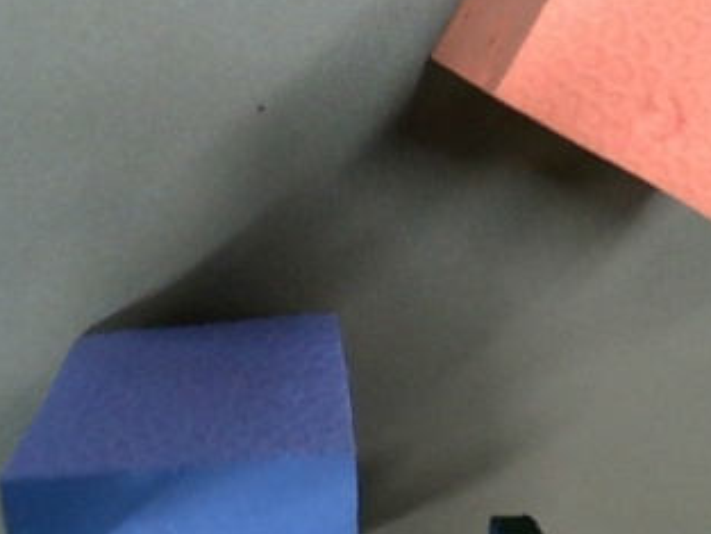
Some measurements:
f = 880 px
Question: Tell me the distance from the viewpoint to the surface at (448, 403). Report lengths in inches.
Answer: Approx. 8.2 in.

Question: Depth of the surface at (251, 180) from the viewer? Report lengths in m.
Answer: Approx. 0.186 m.

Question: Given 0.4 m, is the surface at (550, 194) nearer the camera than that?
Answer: Yep.

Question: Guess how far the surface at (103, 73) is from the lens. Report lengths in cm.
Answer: Approx. 17.5 cm.

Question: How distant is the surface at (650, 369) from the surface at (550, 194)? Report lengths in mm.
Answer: Approx. 49 mm.

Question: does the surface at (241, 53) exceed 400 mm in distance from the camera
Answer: Nope.

